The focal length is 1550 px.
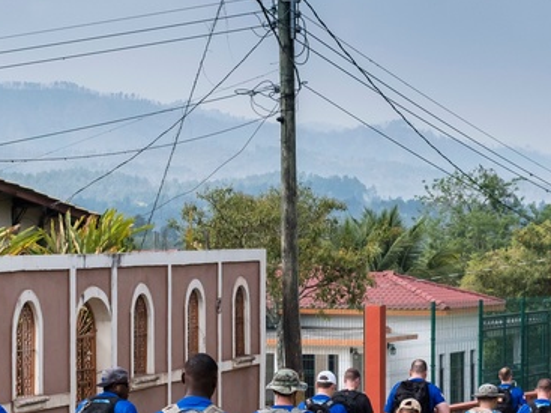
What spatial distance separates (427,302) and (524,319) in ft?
17.2

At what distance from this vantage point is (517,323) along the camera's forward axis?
29.0 metres

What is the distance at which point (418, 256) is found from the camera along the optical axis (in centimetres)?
4908

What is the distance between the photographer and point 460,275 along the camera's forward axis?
5829cm

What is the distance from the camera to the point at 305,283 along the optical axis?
36.9 m

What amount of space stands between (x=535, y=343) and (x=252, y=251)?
8737 mm

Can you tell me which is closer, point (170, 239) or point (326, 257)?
point (326, 257)

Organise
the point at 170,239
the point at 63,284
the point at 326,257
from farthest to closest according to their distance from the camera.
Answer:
the point at 170,239 > the point at 326,257 > the point at 63,284

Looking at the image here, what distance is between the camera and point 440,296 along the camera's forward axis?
3682 cm

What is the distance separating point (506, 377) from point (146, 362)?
4.56 meters

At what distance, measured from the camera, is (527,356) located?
1156 inches

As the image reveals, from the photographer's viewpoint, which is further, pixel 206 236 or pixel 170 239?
pixel 170 239

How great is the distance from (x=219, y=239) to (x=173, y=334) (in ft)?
53.2

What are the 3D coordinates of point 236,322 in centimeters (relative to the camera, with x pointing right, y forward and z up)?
(-58, 2295, -172)

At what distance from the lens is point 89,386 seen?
58.5 ft

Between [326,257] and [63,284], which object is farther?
[326,257]

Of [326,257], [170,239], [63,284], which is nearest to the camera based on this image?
[63,284]

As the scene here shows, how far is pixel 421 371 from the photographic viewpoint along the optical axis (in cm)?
1485

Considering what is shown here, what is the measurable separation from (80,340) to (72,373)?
560 millimetres

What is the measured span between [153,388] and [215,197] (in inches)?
729

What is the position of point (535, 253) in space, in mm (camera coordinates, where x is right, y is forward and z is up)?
(10180, 60538, -1824)

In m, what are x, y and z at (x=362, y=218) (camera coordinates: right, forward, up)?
(2.72, 48.29, -0.38)

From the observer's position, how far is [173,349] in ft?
66.0
